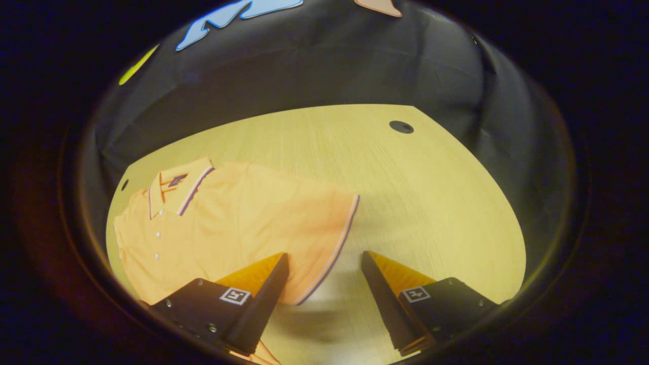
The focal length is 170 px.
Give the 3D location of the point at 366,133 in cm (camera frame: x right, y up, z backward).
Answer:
(7.7, 11.3, -28.1)

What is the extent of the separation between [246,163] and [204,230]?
0.132m

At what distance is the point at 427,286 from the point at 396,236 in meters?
0.089

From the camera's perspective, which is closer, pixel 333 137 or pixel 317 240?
pixel 317 240

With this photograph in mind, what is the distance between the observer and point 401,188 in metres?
0.195

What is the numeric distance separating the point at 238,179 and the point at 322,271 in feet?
0.580

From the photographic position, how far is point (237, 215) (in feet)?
0.562

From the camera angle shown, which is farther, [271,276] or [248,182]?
[248,182]

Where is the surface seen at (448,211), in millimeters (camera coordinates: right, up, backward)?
(161, -37, -166)

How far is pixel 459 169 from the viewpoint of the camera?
0.704 ft

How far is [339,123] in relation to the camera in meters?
0.306

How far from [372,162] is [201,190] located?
0.814ft

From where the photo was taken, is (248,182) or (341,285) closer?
(341,285)

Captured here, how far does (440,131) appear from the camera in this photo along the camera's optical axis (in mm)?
296

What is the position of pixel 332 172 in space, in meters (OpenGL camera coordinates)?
(0.010, 0.022, -0.215)

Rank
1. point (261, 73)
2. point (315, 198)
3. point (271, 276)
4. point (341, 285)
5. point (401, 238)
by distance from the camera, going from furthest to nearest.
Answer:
point (261, 73), point (315, 198), point (401, 238), point (341, 285), point (271, 276)

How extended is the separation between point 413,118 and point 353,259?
0.390 meters

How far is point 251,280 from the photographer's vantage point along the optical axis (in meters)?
0.086

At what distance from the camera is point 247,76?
0.857ft

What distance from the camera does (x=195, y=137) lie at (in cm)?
31.7

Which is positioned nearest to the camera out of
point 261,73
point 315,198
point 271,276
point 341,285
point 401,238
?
point 271,276

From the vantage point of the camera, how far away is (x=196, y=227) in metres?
0.142

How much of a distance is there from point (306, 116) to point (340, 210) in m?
0.269
